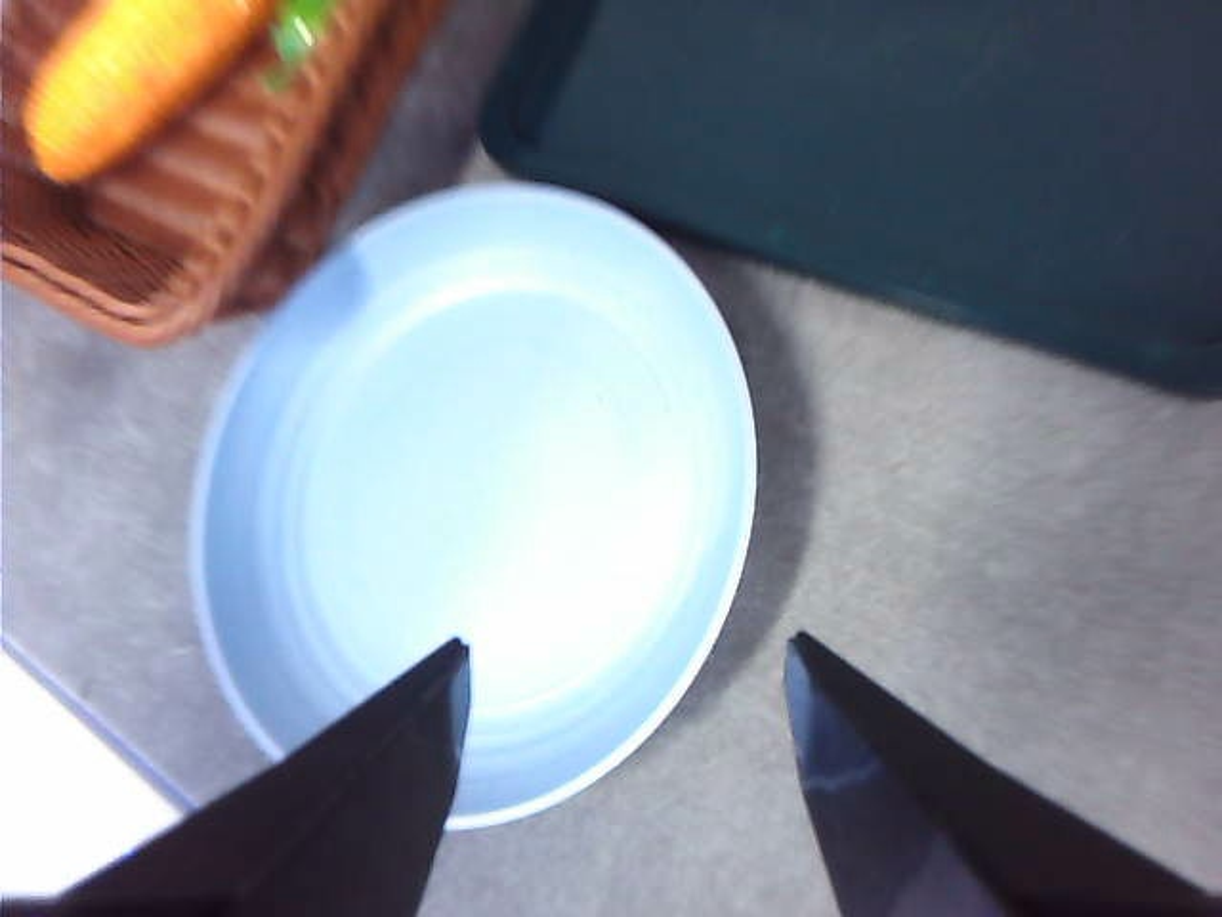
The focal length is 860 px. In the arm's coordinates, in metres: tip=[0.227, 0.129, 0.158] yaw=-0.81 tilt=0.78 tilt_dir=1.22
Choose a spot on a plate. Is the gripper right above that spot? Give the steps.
Plate: at (476, 478)
Spot straight below the gripper: (817, 700)
Gap right in the picture ~ -0.109 m
Gap up in the picture ~ 0.073 m
Picture right, in the arm's axes = (cos(yaw), sin(yaw)) = (cos(-0.81), sin(-0.81)) = (0.689, -0.724)
Picture up, in the arm's axes = (-sin(yaw), cos(yaw)) = (0.724, 0.689)
Move = gap right * picture right + gap up * picture up = -0.109 * (0.689, -0.724) + 0.073 * (0.724, 0.689) = (-0.022, 0.129) m
Goal = tip + move = (0.227, 0.129) + (-0.022, 0.129) = (0.205, 0.258) m
Distance to move = sqrt((-0.022)**2 + 0.129**2) = 0.131 m
Lined up (within 0.02 m)? 0.131 >= 0.02, so no
